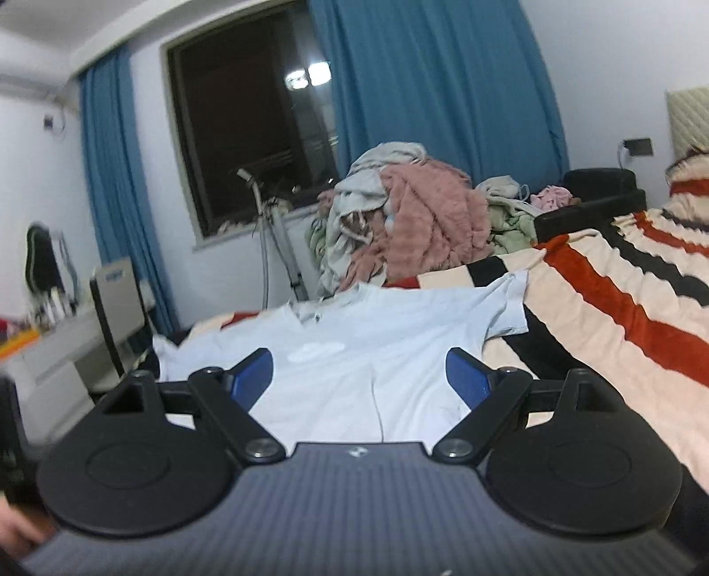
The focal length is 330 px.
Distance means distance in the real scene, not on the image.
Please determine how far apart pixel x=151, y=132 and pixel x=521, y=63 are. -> 2.39m
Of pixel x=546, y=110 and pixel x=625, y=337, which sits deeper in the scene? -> Pixel x=546, y=110
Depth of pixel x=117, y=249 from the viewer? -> 1.68m
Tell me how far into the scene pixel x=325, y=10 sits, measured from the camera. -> 1.46m
